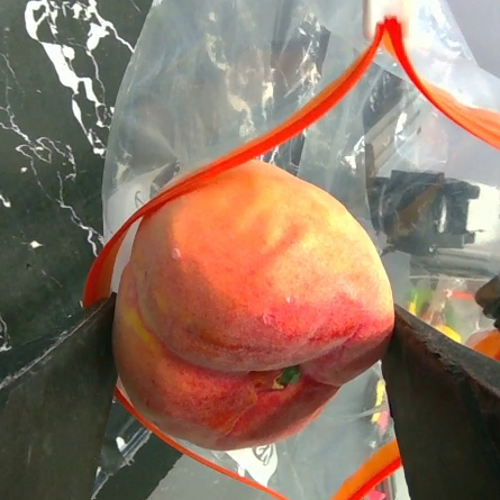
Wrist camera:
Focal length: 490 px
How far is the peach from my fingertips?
1.9 inches
